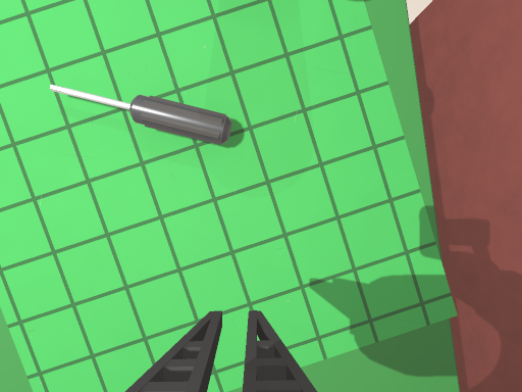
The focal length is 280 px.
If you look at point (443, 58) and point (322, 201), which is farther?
point (443, 58)

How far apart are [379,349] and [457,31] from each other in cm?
62.1

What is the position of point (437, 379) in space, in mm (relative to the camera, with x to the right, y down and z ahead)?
(142, 148, 226)

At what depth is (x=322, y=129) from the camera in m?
0.215

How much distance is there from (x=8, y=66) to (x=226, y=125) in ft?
0.563

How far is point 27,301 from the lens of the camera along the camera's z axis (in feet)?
0.711

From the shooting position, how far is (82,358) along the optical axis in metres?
0.220

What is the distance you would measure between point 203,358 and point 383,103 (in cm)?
20.9

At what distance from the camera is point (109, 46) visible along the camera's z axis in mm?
209

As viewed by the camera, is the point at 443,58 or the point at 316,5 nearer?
the point at 316,5

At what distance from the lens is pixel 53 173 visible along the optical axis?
213 millimetres

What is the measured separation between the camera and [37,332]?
0.218 metres

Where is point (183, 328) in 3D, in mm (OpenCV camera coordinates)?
(-61, 104, 220)

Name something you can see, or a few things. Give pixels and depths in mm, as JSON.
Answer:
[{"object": "screwdriver", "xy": [167, 115], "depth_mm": 192}]

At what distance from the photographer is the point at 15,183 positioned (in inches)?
8.36

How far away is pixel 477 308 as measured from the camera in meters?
0.619

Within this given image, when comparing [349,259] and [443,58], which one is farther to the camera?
[443,58]

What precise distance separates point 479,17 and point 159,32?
0.575m
